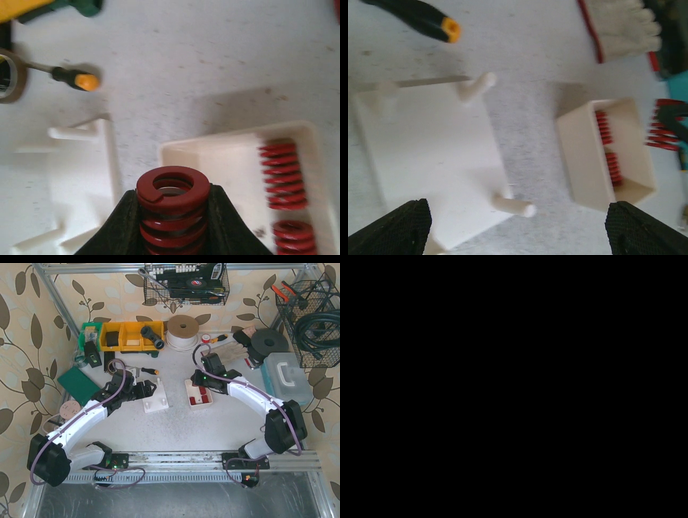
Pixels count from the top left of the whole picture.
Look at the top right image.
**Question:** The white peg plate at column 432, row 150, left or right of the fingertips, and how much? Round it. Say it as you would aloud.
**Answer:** Nine centimetres left.

